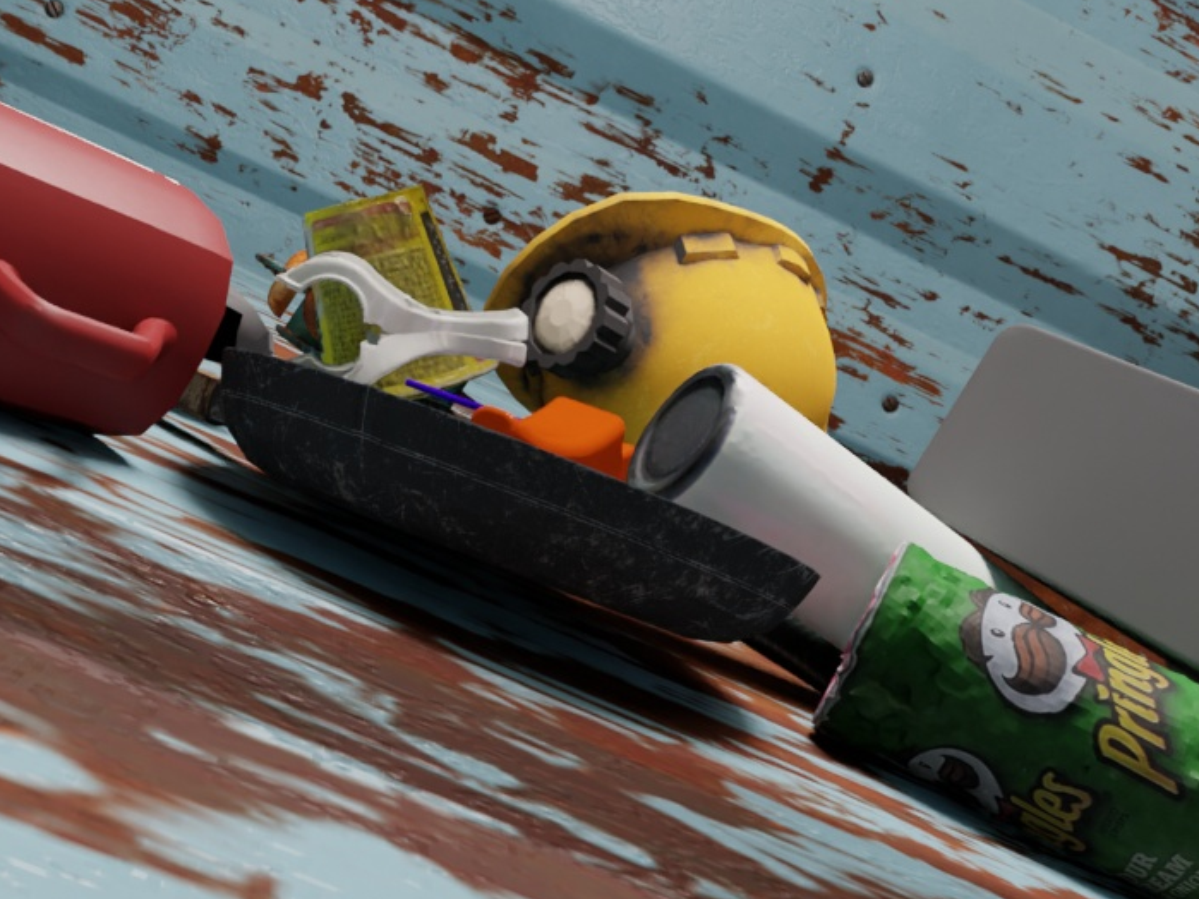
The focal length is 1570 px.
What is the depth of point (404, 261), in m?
0.81
